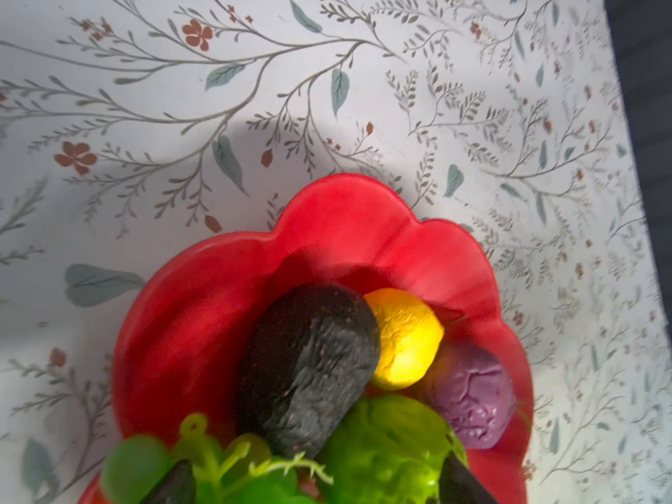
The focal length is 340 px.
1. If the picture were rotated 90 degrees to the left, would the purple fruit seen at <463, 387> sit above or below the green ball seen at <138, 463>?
Above.
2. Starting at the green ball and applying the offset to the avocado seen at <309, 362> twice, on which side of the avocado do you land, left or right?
Right.
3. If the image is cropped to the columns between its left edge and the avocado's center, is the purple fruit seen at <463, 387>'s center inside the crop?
No.
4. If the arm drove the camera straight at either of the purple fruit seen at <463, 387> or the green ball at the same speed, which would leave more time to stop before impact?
The purple fruit.
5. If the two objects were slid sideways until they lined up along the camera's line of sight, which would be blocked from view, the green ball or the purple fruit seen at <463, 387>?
The purple fruit.
